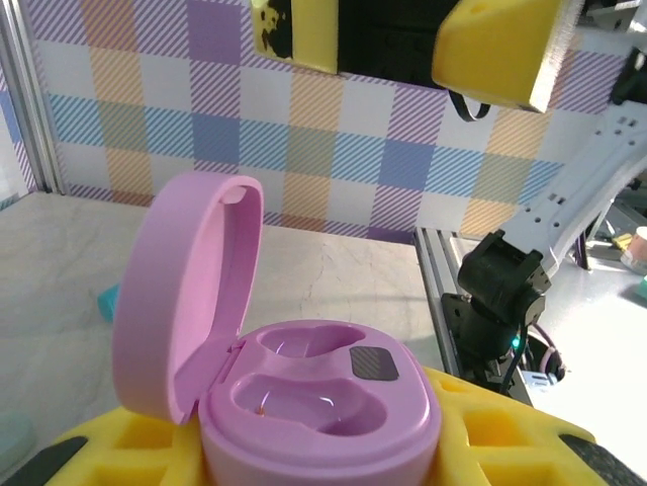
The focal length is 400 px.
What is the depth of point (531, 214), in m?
0.425
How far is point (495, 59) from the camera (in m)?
0.111
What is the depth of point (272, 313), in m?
0.522
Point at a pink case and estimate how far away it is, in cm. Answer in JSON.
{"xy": [299, 402], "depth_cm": 6.7}
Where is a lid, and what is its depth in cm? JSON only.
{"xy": [165, 334], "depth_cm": 5.1}
